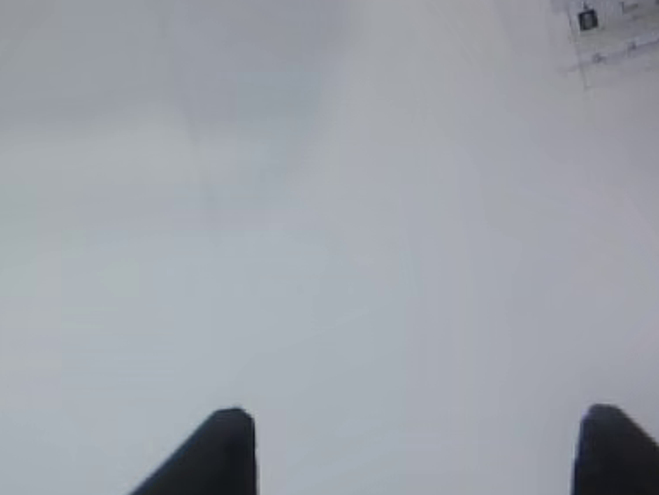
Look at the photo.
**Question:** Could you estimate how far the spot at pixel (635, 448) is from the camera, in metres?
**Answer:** 0.102 metres.

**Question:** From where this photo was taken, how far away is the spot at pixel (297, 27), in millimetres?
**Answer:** 254 millimetres.

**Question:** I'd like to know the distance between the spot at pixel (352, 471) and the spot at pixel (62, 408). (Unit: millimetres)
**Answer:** 95 millimetres.

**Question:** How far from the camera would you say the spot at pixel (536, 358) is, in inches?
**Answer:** 10.9 inches.

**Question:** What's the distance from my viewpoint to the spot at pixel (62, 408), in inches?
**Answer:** 11.3 inches.

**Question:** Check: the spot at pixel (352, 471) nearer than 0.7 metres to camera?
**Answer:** Yes.

